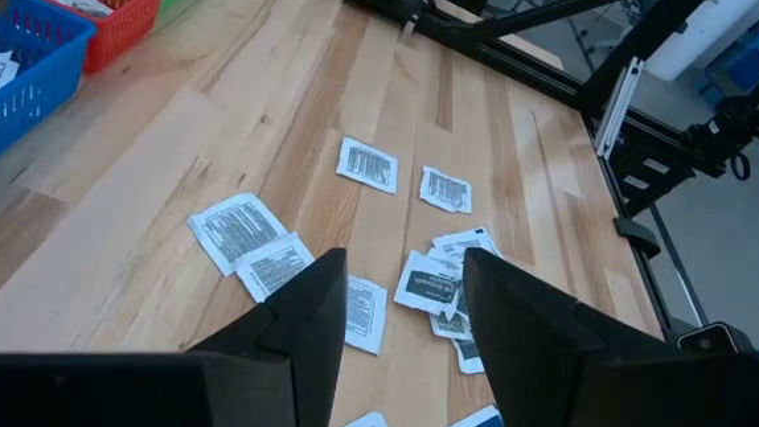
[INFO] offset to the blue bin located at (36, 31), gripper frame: Left 0.242 m; up 0.062 m; forward 0.218 m.
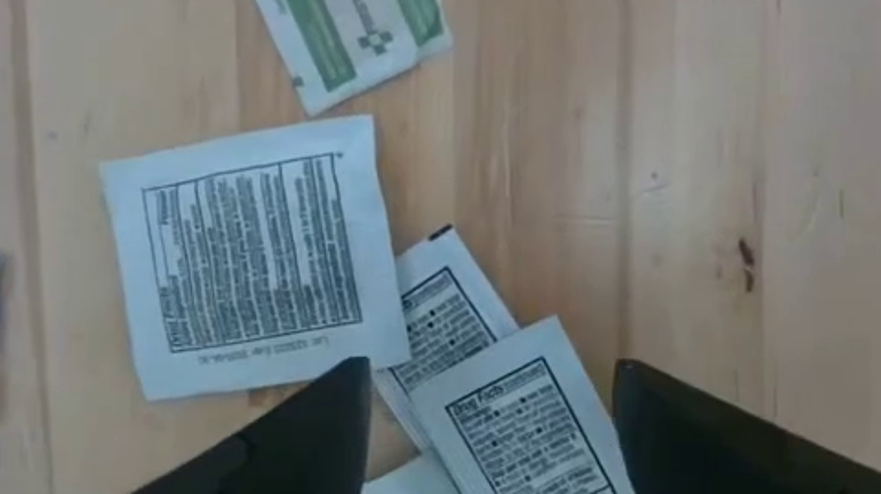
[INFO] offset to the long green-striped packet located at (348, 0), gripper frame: Left 0.027 m; up 0.066 m; forward 0.030 m.
